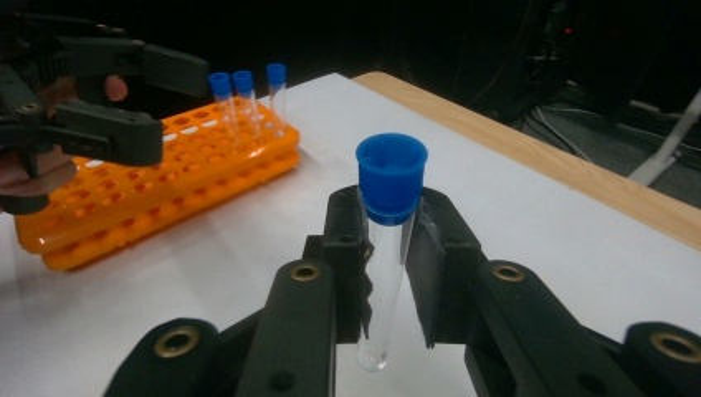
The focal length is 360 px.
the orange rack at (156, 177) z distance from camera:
12.4 inches
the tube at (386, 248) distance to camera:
3.2 inches
